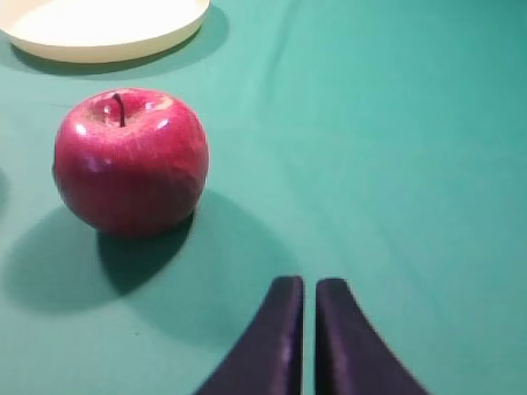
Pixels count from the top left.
**Question:** How far away does the yellow plate seen at (103, 13) sit from the point where this was shot? Use millimetres. Tell me briefly.
**Answer:** Estimated at 540mm.

**Question:** Determine whether the apple seen at (130, 162) is narrower than 40mm.
**Answer:** Nope

**Question:** Guess how far the green cloth-covered table seen at (457, 156) is from the lens. Use millimetres. Tell me briefly.
**Answer:** Approximately 385mm.

**Question:** need distance the yellow plate seen at (103, 13) to the apple seen at (130, 162)
Use millimetres. Tell me briefly.
**Answer:** Just about 318mm.

